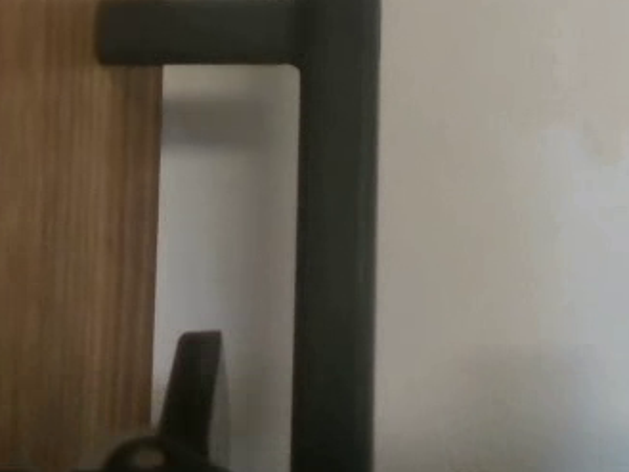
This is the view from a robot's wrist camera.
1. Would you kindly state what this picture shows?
The picture shows a close view of a dark bar-shaped handle in front of a wood-grained panel and a plain pale surface, with a dark, finger-like part at the bottom edge.
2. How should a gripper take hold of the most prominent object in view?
It should close its fingers around the long straight section of the handle and pull steadily.
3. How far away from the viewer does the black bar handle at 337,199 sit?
8.2 in
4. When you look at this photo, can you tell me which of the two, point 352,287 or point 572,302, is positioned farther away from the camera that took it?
Point 572,302
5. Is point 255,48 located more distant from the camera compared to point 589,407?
No
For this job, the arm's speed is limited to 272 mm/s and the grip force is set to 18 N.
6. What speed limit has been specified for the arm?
The specified speed limit is 272 mm/s.
